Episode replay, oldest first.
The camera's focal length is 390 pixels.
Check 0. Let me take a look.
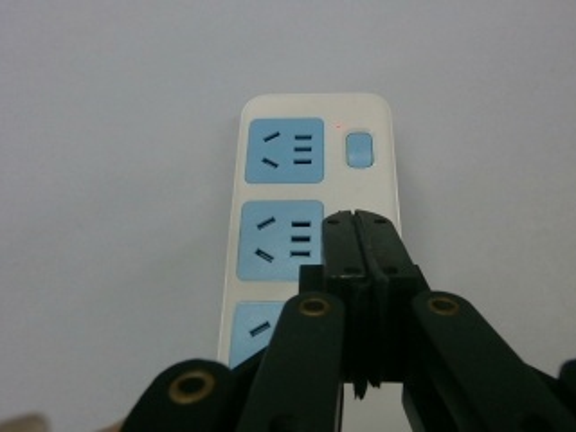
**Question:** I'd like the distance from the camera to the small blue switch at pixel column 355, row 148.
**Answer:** 174 mm

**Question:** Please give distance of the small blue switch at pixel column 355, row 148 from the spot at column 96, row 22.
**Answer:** 203 mm

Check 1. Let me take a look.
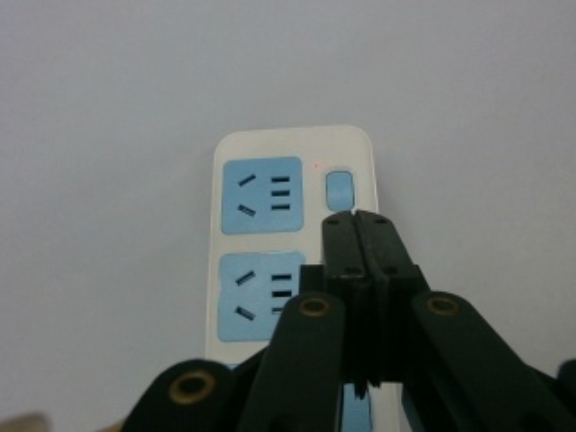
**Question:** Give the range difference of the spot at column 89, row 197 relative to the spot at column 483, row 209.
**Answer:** 28 mm

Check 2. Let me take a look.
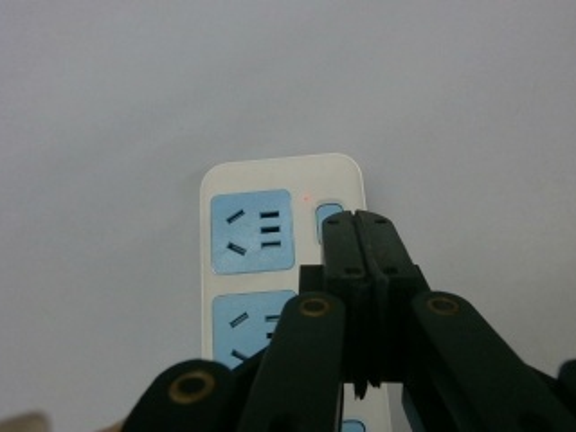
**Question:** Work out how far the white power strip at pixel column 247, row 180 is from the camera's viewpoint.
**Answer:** 173 mm

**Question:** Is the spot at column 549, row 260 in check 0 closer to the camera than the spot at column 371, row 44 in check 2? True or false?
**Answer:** true

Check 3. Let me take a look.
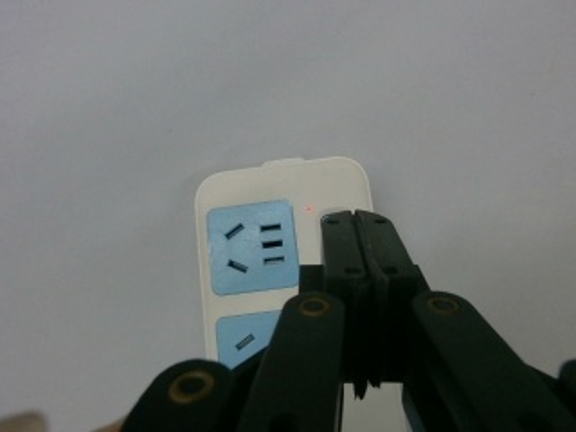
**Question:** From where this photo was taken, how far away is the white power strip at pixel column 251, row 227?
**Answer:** 157 mm

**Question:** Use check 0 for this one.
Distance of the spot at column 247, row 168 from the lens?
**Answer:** 174 mm

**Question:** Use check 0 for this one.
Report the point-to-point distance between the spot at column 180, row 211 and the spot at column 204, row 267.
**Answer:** 33 mm

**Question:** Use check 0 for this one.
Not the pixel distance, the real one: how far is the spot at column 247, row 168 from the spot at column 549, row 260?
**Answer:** 147 mm

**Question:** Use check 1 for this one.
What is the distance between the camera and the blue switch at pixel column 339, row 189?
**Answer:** 166 mm

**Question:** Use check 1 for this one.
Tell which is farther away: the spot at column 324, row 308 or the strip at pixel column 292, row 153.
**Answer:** the strip at pixel column 292, row 153

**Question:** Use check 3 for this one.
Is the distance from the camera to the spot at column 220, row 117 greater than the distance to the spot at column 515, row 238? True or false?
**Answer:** true

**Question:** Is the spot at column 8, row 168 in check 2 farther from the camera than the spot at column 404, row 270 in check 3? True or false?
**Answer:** true

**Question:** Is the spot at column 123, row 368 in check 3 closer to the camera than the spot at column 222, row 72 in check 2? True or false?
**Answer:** true

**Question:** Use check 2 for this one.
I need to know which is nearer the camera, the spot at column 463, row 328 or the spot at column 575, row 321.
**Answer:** the spot at column 463, row 328

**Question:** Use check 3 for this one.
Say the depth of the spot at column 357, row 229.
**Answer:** 109 mm

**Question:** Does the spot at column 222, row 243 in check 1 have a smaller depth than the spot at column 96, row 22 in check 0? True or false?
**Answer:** true

